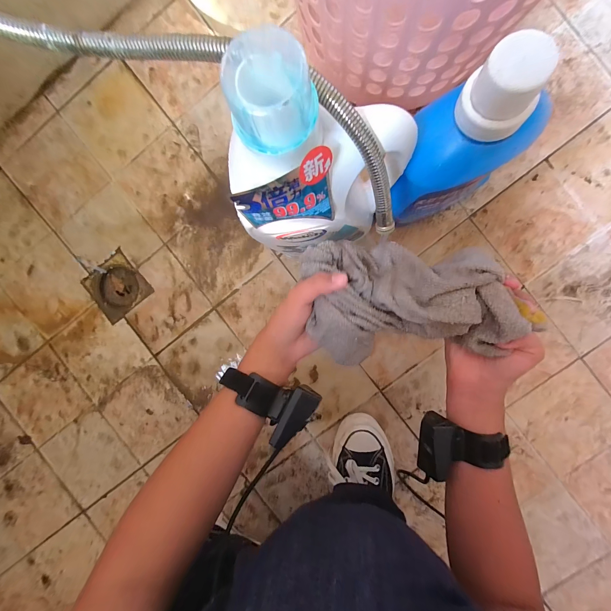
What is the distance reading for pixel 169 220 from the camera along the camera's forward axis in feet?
1.61

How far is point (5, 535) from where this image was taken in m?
0.52

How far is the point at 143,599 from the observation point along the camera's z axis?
21.1 cm

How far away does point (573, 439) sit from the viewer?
45.7cm

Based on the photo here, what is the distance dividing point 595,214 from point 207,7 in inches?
28.60

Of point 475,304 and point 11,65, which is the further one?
point 11,65

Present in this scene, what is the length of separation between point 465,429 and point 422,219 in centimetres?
32.5

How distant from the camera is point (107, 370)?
0.51 meters

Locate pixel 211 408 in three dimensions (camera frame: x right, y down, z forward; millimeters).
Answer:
(-98, 106, 279)

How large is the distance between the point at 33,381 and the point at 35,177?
1.252 ft

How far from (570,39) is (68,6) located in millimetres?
785

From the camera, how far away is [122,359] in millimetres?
508

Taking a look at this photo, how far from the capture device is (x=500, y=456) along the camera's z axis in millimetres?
293

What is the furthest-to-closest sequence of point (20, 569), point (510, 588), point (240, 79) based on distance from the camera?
point (20, 569) > point (510, 588) > point (240, 79)

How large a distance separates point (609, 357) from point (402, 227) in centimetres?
40.7

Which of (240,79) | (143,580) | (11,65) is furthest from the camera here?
(11,65)

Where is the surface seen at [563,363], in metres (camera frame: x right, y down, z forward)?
(0.436, 0.097, 0.455)

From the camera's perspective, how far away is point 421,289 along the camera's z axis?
0.918ft

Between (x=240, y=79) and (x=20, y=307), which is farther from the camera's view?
(x=20, y=307)

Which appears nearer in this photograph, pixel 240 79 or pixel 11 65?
pixel 240 79

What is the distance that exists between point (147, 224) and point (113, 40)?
0.35m

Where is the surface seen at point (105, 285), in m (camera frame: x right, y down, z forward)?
(-0.384, -0.039, 0.516)

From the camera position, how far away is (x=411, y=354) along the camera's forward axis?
0.47 m
